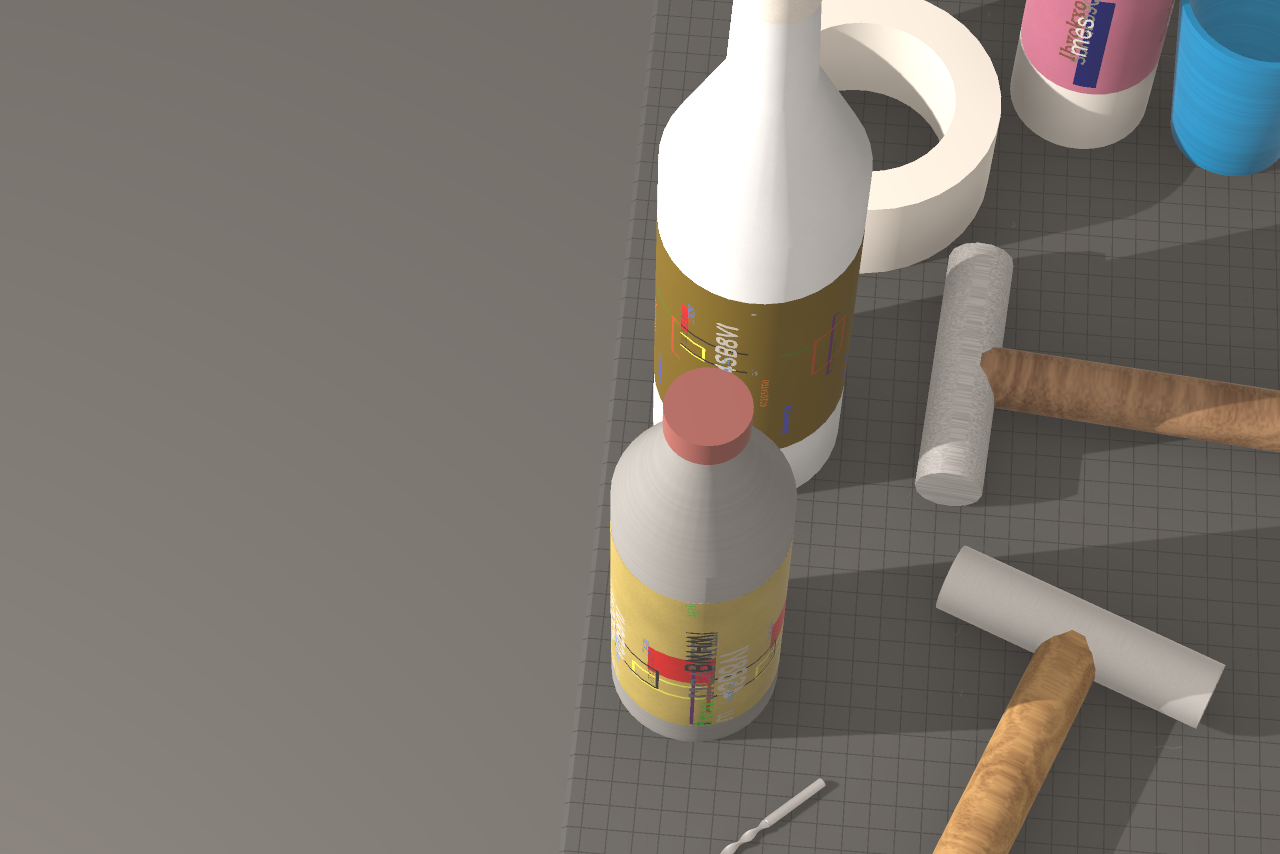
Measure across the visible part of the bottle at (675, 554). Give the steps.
Real span ≈ 6.4 cm
Edge pixels: (610, 554), (790, 554)
Span in pixels = 790 − 610 = 180 px
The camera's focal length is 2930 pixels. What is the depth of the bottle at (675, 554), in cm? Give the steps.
Depth = focal length × real span ÷ span in pixels = 2930 × 6.4 ÷ 180 = 104.2 cm
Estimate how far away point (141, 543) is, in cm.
204.3
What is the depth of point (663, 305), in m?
1.094
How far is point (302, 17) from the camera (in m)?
2.268
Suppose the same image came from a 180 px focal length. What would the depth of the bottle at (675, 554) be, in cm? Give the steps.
Depth = focal length × real span ÷ span in pixels = 180 × 6.4 ÷ 180 = 6.4 cm
